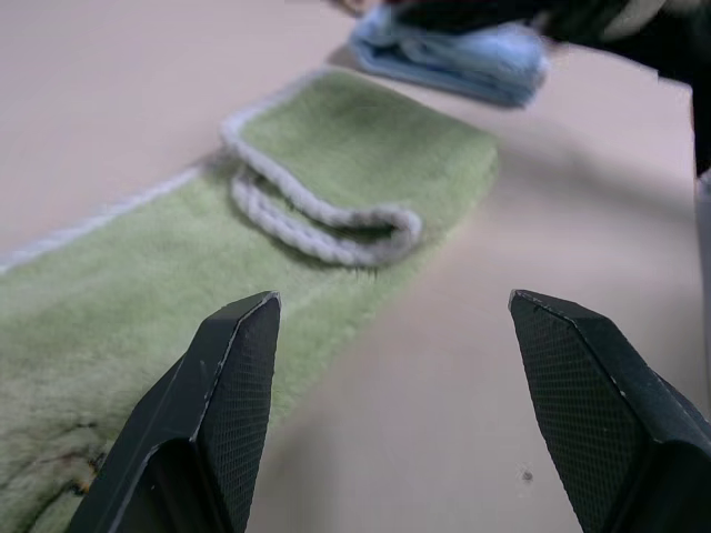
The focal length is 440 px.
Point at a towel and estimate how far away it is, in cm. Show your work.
Pixel: (494, 66)
Edges: (355, 26), (544, 74)
Apparent size = sqrt((544 - 355)**2 + (74 - 26)**2) = 195 px
Physical size ~ 16.2 cm
Distance = focal length * physical size / apparent size = 440 * 16.2 / 195 = 36.6 cm
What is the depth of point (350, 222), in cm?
19.2
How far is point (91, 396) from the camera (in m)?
0.13
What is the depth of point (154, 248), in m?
0.18
